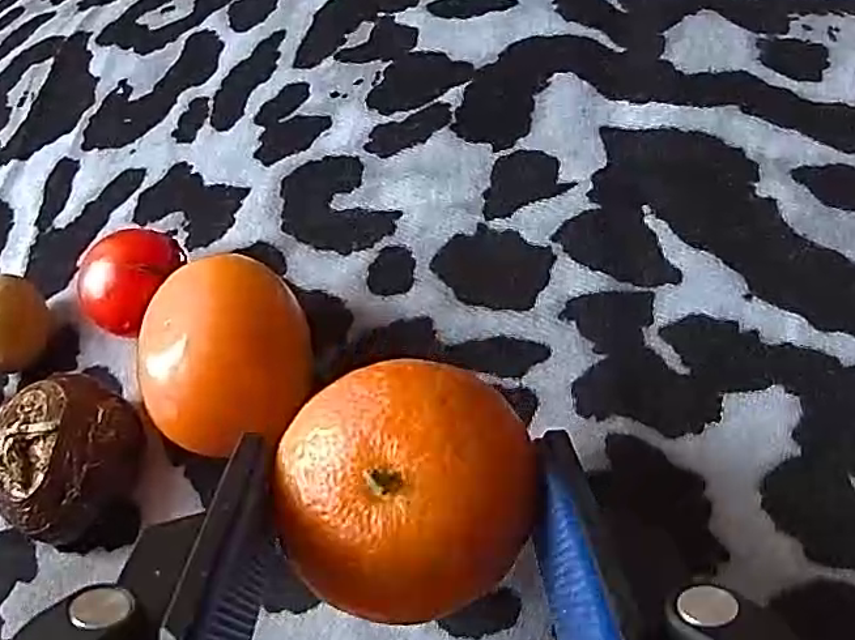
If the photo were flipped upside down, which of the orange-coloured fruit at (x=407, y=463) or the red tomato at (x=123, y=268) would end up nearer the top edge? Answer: the orange-coloured fruit
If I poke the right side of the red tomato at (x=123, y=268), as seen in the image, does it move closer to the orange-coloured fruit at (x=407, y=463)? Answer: no
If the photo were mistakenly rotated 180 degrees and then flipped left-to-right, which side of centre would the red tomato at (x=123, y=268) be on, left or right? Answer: left
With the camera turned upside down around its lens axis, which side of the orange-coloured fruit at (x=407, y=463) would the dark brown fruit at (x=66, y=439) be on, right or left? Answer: right
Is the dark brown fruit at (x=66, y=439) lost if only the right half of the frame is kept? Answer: yes
